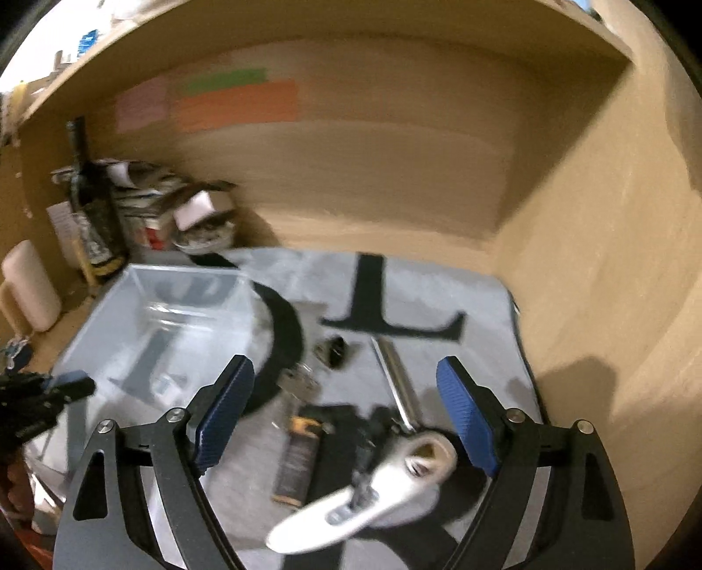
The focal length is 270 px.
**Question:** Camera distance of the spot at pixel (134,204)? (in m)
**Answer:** 0.295 m

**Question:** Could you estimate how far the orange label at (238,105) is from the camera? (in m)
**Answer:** 0.307 m

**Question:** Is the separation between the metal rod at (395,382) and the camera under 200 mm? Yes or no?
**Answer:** no

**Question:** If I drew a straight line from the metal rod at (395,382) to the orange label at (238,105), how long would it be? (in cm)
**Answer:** 41.9 cm

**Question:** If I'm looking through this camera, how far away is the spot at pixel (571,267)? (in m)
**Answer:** 0.193 m

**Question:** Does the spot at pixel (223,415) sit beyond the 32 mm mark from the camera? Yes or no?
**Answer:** yes

